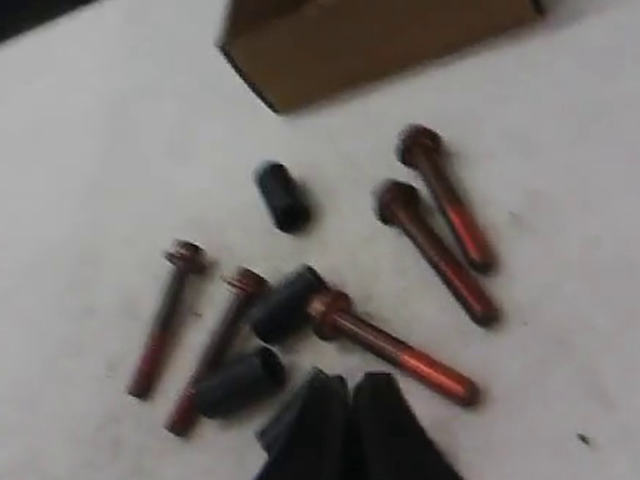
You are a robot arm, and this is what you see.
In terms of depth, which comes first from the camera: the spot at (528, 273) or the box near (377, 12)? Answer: spot at (528, 273)
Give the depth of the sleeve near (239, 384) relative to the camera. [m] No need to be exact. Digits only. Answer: 0.28
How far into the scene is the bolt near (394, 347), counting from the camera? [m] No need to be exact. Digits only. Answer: 0.26
